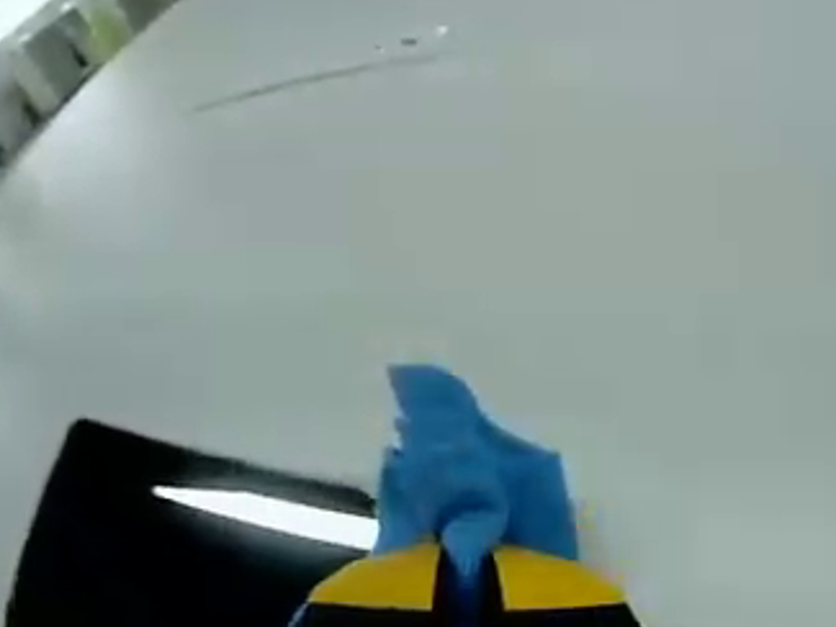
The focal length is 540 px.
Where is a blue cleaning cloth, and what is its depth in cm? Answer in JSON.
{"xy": [466, 484], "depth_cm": 11.2}
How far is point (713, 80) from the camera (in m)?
0.314
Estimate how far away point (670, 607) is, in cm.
15.8
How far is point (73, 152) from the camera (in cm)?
58.5
